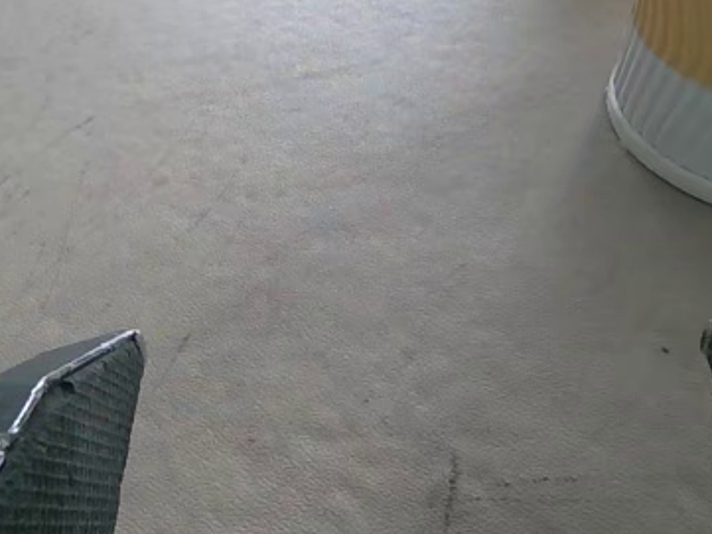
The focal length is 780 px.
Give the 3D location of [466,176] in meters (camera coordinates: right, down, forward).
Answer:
(0.023, -0.018, 0.158)

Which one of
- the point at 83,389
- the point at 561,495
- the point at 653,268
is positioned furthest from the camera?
the point at 653,268

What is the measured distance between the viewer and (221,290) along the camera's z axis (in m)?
0.143

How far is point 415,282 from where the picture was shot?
13.9cm

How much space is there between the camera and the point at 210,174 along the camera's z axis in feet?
0.545

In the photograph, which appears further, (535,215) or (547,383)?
(535,215)

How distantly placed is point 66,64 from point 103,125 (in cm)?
3.3

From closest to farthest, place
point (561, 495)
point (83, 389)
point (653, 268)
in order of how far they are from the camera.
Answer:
1. point (83, 389)
2. point (561, 495)
3. point (653, 268)

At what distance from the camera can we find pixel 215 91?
186 mm

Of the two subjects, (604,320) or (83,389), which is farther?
(604,320)

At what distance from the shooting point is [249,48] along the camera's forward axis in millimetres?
198

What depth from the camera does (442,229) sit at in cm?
14.8

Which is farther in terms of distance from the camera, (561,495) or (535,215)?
(535,215)

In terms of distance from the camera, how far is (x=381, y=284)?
140 millimetres

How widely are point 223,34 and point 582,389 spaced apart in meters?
0.135

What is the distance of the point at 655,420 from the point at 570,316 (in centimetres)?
2.3

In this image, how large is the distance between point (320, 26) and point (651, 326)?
11.8 cm

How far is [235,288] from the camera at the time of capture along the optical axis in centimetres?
14.3

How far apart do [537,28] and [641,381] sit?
0.105 meters

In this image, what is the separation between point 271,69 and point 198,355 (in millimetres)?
86

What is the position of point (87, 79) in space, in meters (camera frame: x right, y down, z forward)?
(-0.068, -0.048, 0.195)

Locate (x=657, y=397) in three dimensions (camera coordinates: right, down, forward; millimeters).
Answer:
(47, 20, 120)

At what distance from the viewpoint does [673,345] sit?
4.95 inches
